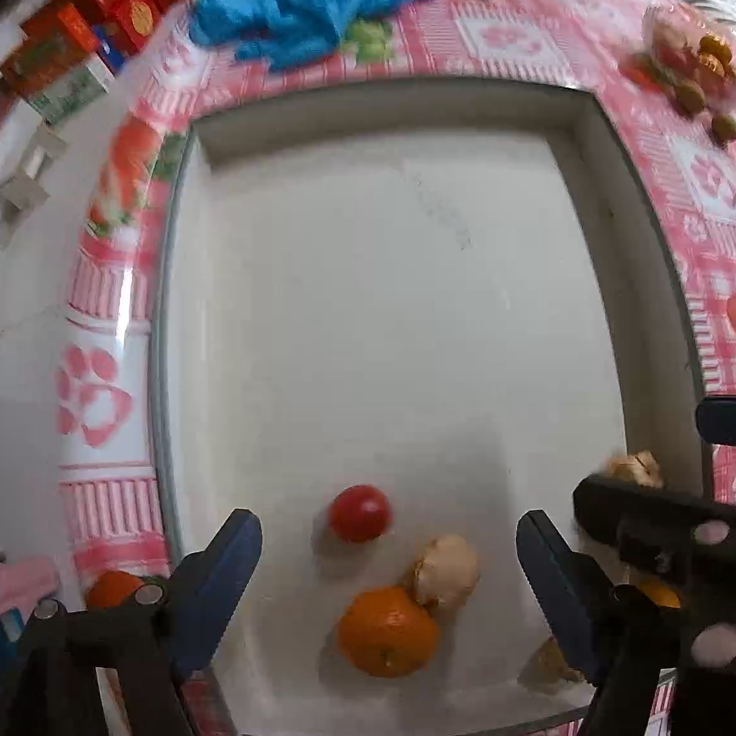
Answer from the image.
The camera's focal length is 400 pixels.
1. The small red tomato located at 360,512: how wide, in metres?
0.025 metres
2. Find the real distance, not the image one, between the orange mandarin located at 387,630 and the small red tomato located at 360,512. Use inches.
Straight line: 1.7 inches.
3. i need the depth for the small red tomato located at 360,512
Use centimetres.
Roughly 13.9 centimetres from the viewpoint.
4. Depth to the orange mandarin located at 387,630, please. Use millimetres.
123 millimetres.
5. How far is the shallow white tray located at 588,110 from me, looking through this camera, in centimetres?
I'd say 14.6 centimetres.
